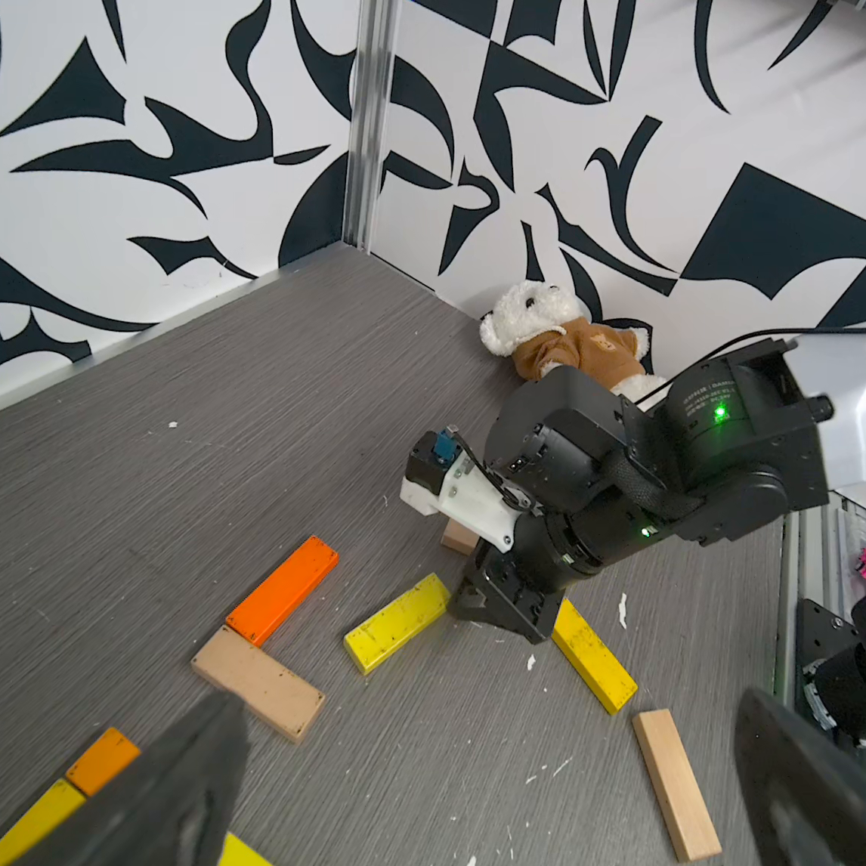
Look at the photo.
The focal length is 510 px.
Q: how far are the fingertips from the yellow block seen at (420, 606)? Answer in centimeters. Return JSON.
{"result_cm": 34}
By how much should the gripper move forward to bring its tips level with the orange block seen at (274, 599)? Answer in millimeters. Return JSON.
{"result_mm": 232}
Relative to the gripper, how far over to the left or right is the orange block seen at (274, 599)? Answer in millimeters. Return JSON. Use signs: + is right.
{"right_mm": -155}
